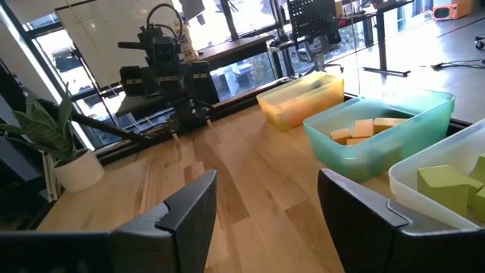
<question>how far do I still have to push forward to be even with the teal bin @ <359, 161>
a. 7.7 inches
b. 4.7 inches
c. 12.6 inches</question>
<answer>a. 7.7 inches</answer>
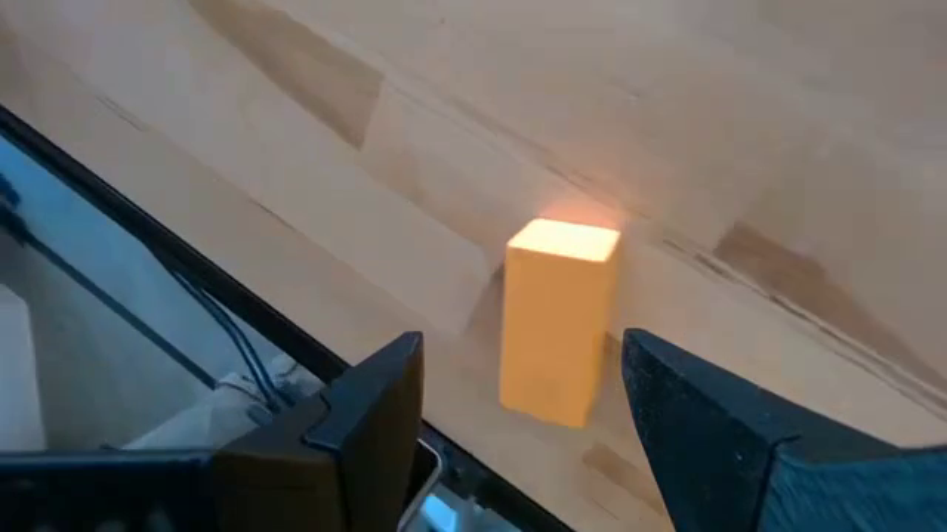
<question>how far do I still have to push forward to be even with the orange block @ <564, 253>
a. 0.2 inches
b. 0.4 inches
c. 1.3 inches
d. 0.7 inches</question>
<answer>c. 1.3 inches</answer>
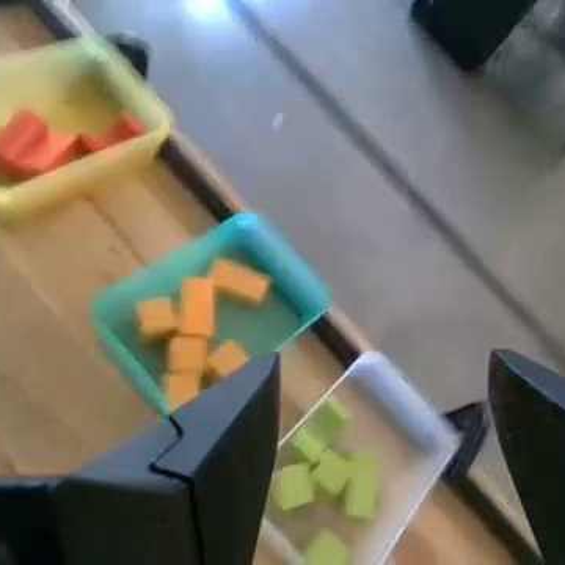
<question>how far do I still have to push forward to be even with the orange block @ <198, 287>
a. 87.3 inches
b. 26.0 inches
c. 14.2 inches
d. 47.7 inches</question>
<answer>c. 14.2 inches</answer>
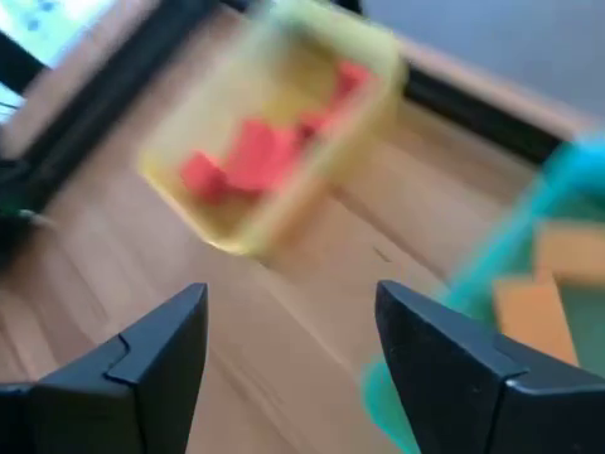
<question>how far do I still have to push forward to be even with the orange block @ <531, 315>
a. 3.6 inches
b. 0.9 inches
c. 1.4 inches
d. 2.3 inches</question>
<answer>a. 3.6 inches</answer>
